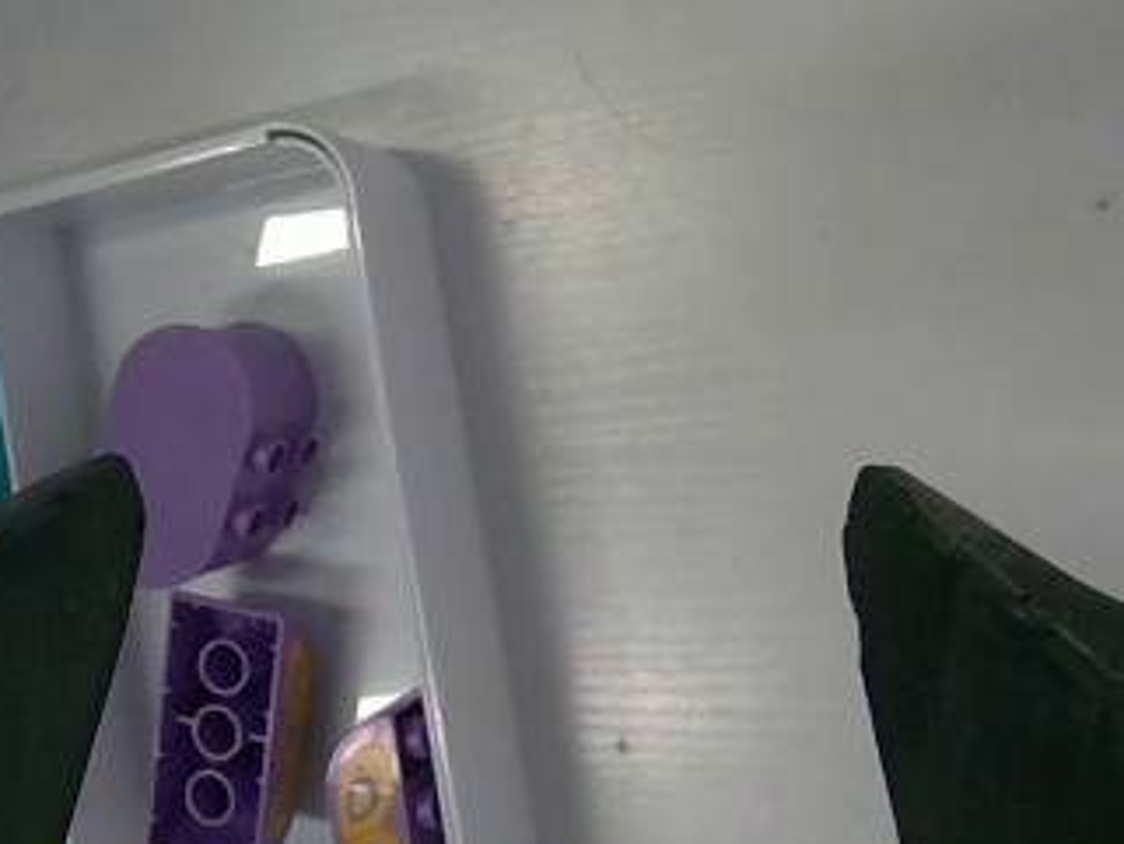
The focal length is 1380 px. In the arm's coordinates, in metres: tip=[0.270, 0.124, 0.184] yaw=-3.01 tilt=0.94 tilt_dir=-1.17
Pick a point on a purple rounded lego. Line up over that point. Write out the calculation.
Purple rounded lego: at (386, 821)
Spot straight below the gripper: (782, 420)
Error right in the image: about -0.081 m
Error up in the image: about -0.088 m
Image right, in the arm's axes = (cos(yaw), sin(yaw)) = (cos(-3.01), sin(-3.01)) = (-0.991, -0.131)
Image up, in the arm's axes = (-sin(yaw), cos(yaw)) = (0.131, -0.991)
Move = error right * image right + error up * image up = -0.081 * (-0.991, -0.131) + (-0.088) * (0.131, -0.991) = (0.069, 0.098) m
New position = tip + move = (0.270, 0.124) + (0.069, 0.098) = (0.339, 0.222) m
Length of the move = sqrt(0.069^2 + 0.098^2) = 0.120 m
Lined up before moving (within 0.02 m)? 0.120 >= 0.02, so no
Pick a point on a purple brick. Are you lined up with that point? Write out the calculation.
Purple brick: at (239, 663)
Spot straight below the gripper: (782, 420)
Error right in the image: about -0.129 m
Error up in the image: about -0.060 m
Image right, in the arm's axes = (cos(yaw), sin(yaw)) = (cos(-3.01), sin(-3.01)) = (-0.991, -0.131)
Image up, in the arm's axes = (-sin(yaw), cos(yaw)) = (0.131, -0.991)
Move = error right * image right + error up * image up = -0.129 * (-0.991, -0.131) + (-0.060) * (0.131, -0.991) = (0.120, 0.076) m
New position = tip + move = (0.270, 0.124) + (0.120, 0.076) = (0.390, 0.200) m
Length of the move = sqrt(0.120^2 + 0.076^2) = 0.142 m
Lined up (within 0.02 m)? 0.142 >= 0.02, so no
